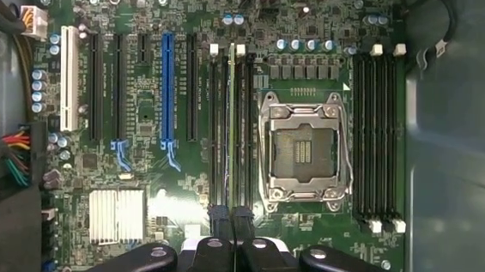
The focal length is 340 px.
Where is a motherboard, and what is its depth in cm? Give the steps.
Position in the image: (190, 99)
Edge pixels: (47, 121), (404, 120)
Size in the image = sqrt((404 - 47)**2 + (121 - 120)**2) = 357 px
Physical size ~ 30.8 cm
Distance from the camera = focal length * physical size / size in the image = 340 * 30.8 / 357 = 29.3 cm
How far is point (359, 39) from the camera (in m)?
0.294
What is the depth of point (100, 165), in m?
0.287
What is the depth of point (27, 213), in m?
0.243
